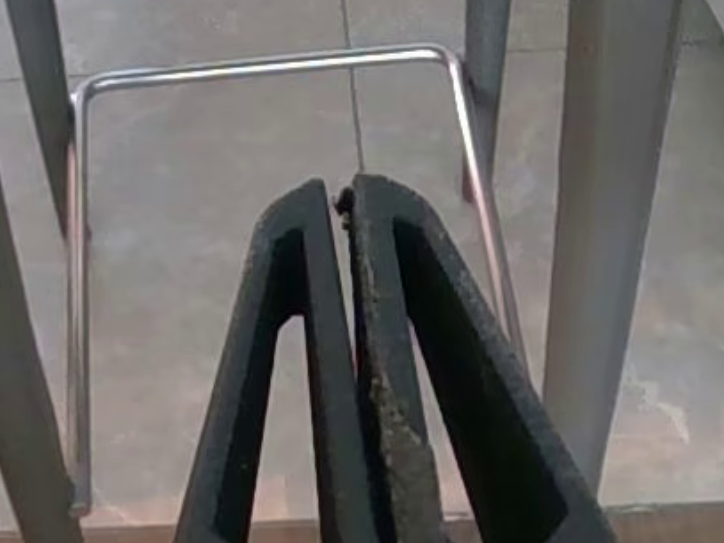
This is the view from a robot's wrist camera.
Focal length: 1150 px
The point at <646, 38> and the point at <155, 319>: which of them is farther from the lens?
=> The more distant is the point at <155, 319>.
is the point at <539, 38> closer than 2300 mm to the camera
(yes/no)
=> yes
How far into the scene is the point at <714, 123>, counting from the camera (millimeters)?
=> About 1137 mm.
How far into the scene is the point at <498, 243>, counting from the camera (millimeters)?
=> Looks like 1009 mm.
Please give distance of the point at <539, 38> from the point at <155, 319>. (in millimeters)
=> Looks like 542 mm.
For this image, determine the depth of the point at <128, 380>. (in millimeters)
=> Its depth is about 900 mm.
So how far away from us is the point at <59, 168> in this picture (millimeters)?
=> 986 mm or so.
